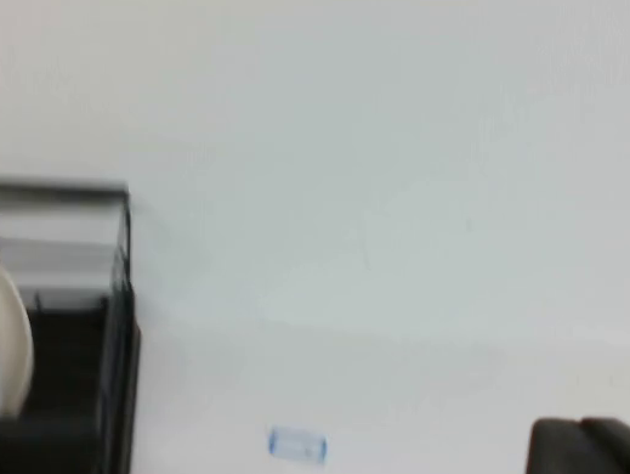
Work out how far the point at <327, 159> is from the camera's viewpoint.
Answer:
Approx. 0.52 meters.
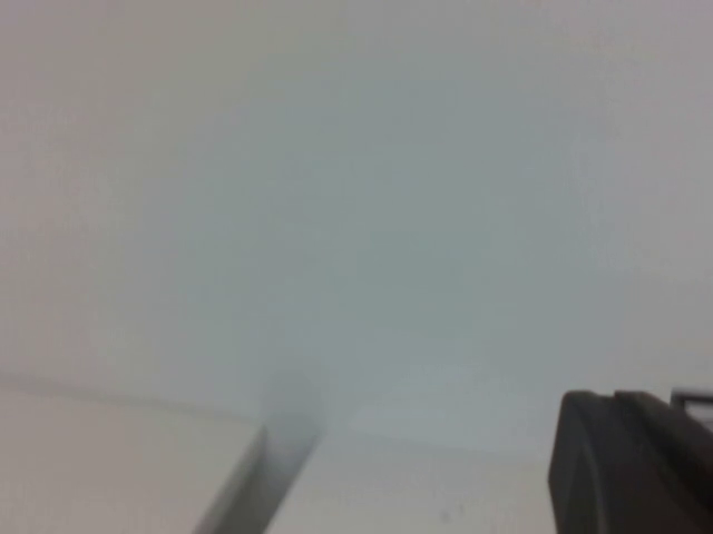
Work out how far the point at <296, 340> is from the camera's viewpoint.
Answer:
Approx. 0.64 meters.
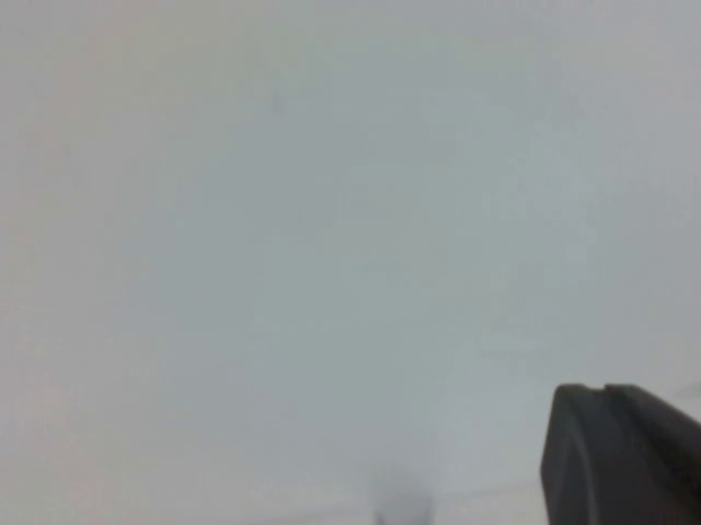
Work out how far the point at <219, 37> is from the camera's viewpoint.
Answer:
Approx. 0.44 meters.
